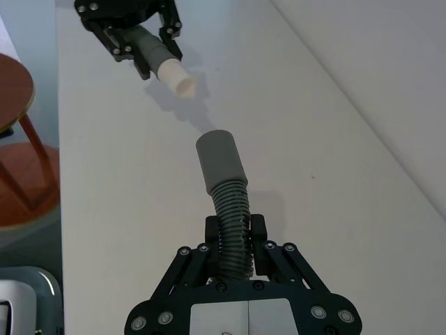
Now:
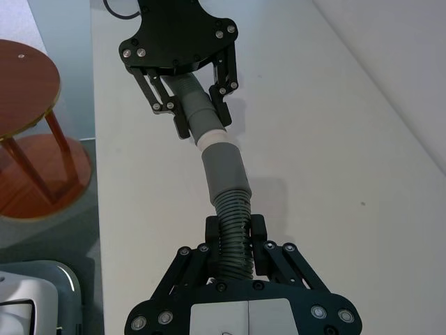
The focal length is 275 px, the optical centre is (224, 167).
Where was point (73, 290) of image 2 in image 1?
[53, 294]
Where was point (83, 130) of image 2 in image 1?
hidden
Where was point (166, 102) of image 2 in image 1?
moved
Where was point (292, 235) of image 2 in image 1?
hidden
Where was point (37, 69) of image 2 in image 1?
[9, 75]
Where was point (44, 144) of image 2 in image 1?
[21, 153]
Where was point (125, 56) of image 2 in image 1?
moved
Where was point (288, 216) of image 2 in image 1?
hidden
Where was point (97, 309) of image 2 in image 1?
hidden
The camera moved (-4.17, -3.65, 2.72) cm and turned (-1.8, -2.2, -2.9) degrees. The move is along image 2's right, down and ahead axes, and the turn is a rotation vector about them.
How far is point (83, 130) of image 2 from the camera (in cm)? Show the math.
Match in image 1: hidden, so can't triangulate
Depth: about 103.7 cm
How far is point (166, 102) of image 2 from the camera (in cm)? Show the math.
Match in image 1: it moved, so can't triangulate
Depth: about 20.0 cm
